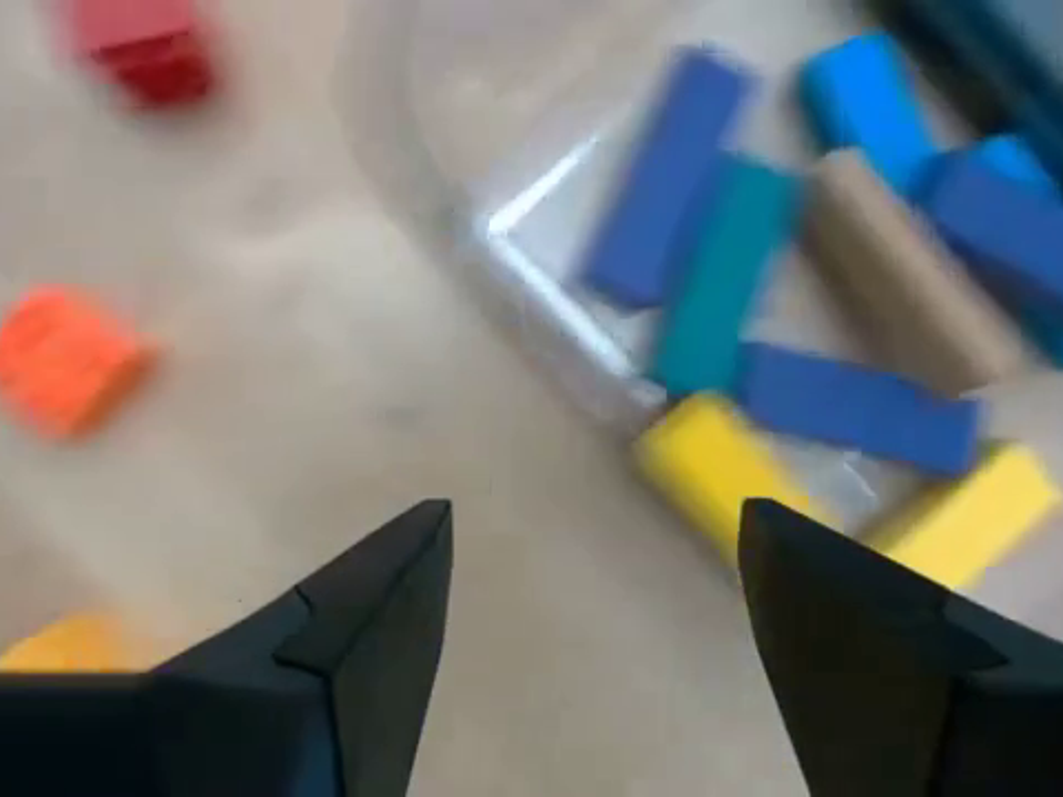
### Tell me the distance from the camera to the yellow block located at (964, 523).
214 mm

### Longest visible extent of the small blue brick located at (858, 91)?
47 mm

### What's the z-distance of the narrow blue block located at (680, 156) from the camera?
208 mm

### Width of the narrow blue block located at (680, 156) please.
23 mm

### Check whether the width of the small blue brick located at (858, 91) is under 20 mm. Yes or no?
No

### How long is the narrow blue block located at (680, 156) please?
77 mm

